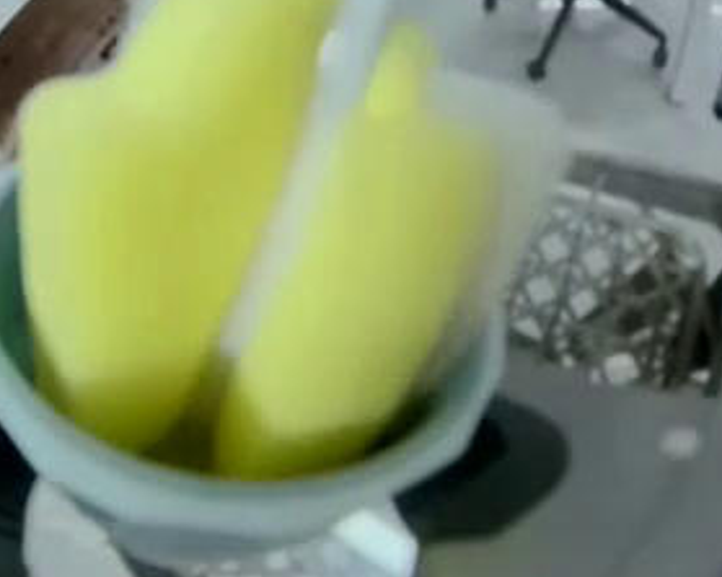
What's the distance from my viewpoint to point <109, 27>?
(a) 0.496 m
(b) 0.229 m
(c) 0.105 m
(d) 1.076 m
d
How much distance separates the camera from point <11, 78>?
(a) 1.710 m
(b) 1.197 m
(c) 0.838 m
c
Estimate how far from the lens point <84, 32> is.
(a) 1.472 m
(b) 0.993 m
b
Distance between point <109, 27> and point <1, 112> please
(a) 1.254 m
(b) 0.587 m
b
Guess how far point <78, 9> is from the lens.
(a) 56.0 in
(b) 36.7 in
b
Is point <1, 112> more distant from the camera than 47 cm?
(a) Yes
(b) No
a
